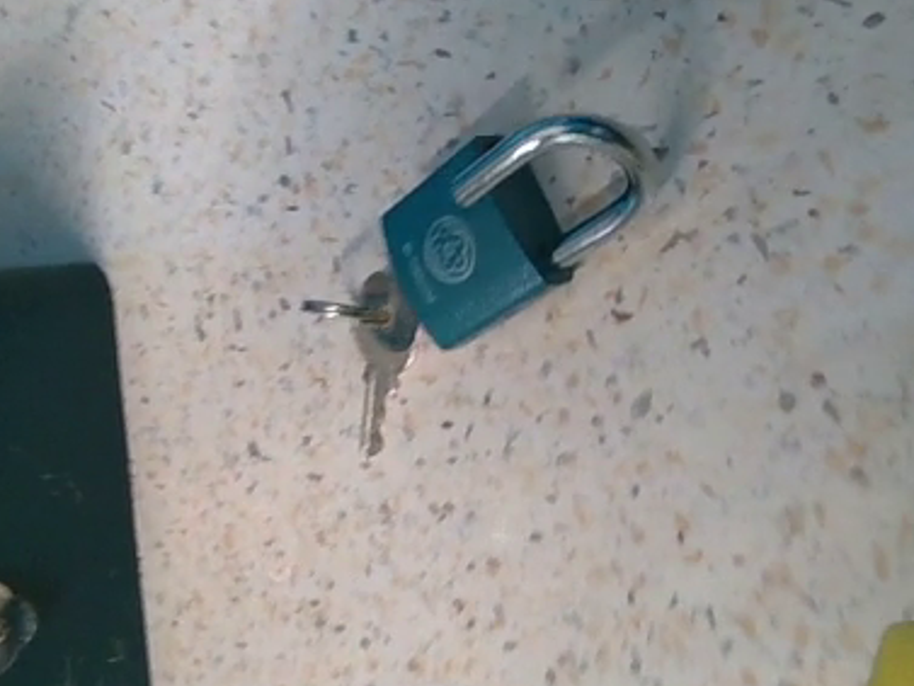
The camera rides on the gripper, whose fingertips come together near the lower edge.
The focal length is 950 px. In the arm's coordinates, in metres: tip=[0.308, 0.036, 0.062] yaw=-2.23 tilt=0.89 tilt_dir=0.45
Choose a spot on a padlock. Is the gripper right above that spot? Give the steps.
Padlock: pixel (478, 243)
Where the gripper would land: (688, 544)
Offset right in the image ≈ -0.028 m
Offset up in the image ≈ 0.041 m
Image right, in the arm's axes = (cos(yaw), sin(yaw)) = (cos(-2.23), sin(-2.23)) = (-0.612, -0.790)
Image up, in the arm's axes = (-sin(yaw), cos(yaw)) = (0.790, -0.612)
Move = offset right · image right + offset up · image up = -0.028 · (-0.612, -0.790) + 0.041 · (0.790, -0.612) = (0.050, -0.003) m
Target = tip + move = (0.308, 0.036) + (0.050, -0.003) = (0.358, 0.033) m
Distance to move = √(0.050² + (-0.003)²) = 0.050 m
Lined up (within 0.02 m)? 0.050 ≥ 0.02, so no
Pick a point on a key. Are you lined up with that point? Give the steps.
Key: pixel (386, 335)
Where the gripper would land: (688, 544)
Offset right in the image ≈ -0.057 m
Offset up in the image ≈ 0.025 m
Image right, in the arm's axes = (cos(yaw), sin(yaw)) = (cos(-2.23), sin(-2.23)) = (-0.612, -0.790)
Image up, in the arm's axes = (-sin(yaw), cos(yaw)) = (0.790, -0.612)
Move = offset right · image right + offset up · image up = -0.057 · (-0.612, -0.790) + 0.025 · (0.790, -0.612) = (0.055, 0.030) m
Target = tip + move = (0.308, 0.036) + (0.055, 0.030) = (0.363, 0.066) m
Distance to move = √(0.055² + 0.030²) = 0.063 m
Lined up (within 0.02 m)? 0.063 ≥ 0.02, so no
